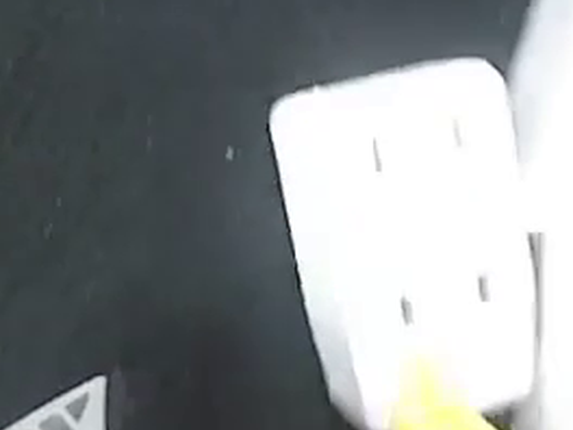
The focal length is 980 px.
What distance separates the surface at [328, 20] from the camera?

15.0 cm

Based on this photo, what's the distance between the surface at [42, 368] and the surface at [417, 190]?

5.9 cm

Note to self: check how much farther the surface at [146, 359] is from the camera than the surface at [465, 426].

2.2 cm

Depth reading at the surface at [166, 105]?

14.3 cm

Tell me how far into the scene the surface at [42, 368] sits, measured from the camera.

14.1 cm

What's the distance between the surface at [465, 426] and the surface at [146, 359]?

4.8 cm

